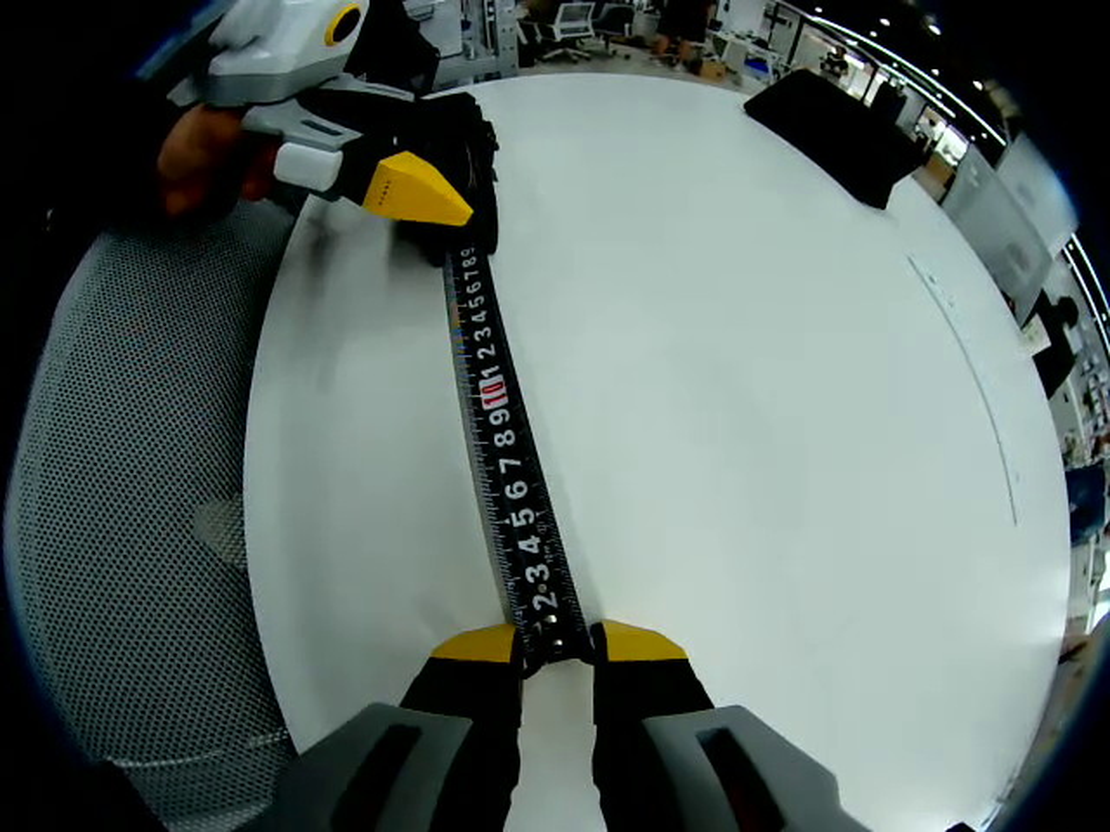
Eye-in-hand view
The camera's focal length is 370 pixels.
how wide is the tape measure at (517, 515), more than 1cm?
yep

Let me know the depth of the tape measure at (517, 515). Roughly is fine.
around 12cm

